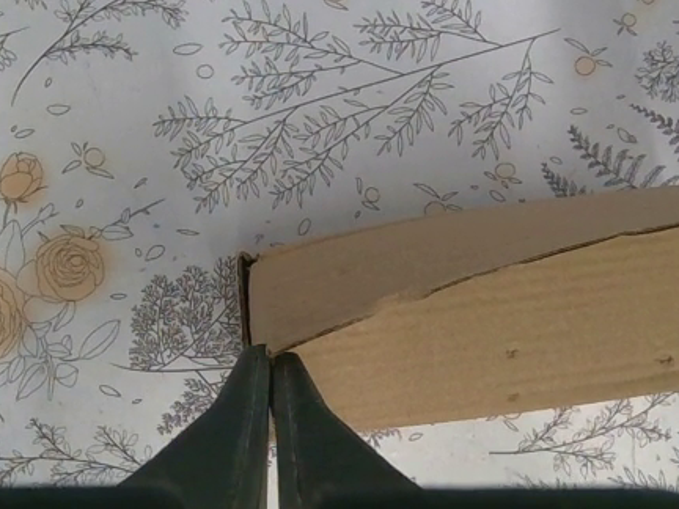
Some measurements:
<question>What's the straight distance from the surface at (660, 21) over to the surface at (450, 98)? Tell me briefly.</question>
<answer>Around 9.7 cm, point to point.</answer>
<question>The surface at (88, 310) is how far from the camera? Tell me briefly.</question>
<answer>I'd estimate 25.7 cm.</answer>
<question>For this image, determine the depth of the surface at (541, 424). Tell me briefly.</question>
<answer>Around 28.2 cm.</answer>
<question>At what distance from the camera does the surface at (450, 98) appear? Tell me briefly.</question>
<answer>About 28.2 cm from the camera.</answer>
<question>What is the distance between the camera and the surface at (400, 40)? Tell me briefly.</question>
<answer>That's 27.9 cm.</answer>
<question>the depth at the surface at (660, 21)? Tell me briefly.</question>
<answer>Approximately 29.7 cm.</answer>
